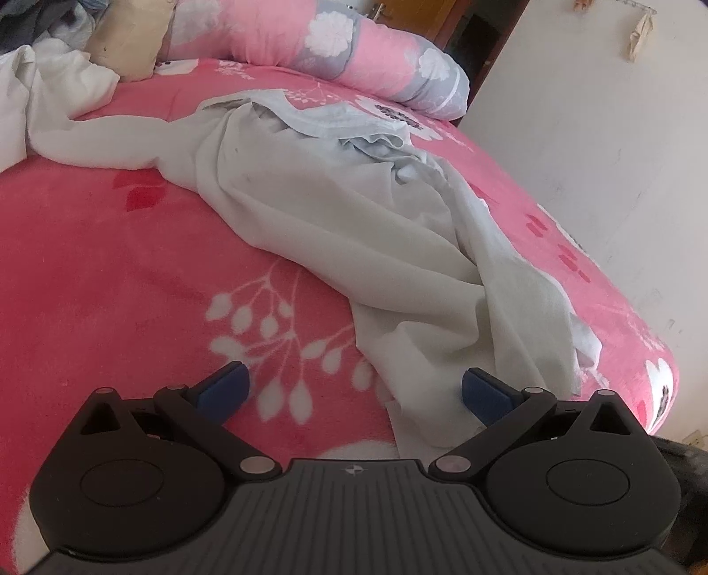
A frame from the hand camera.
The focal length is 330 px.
Question: Hey, which is nearer the camera, the spot at pixel (522,199) or the spot at pixel (146,132)? Format: JSON
Answer: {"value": "spot at pixel (146,132)"}

Question: I want to know how far the spot at pixel (583,116) is from the camera. (Unit: mm) Format: JSON
Answer: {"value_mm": 1147}

Question: distance from camera to the spot at pixel (234,424), in mm? Format: JSON
Answer: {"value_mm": 125}

Question: At what distance from the camera does the spot at pixel (158,133) appear, in mm? Format: JSON
Answer: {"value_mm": 241}

Question: I want the one farther from the camera, the spot at pixel (500,205) or the spot at pixel (499,180). Format: JSON
Answer: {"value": "spot at pixel (499,180)"}

Question: Tell me how far it is between the spot at pixel (146,132) and the spot at pixel (500,205). (Unit: mm) Format: JSON
Answer: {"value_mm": 549}

Question: Calculate the distance from the spot at pixel (522,199) to the spot at pixel (499,180). (Unit: mm) Format: JSON
Answer: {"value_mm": 72}

Question: Tell me how far it is between the spot at pixel (234,424) and the spot at pixel (158,133). (Unit: mm) Format: JSON
Answer: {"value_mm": 268}

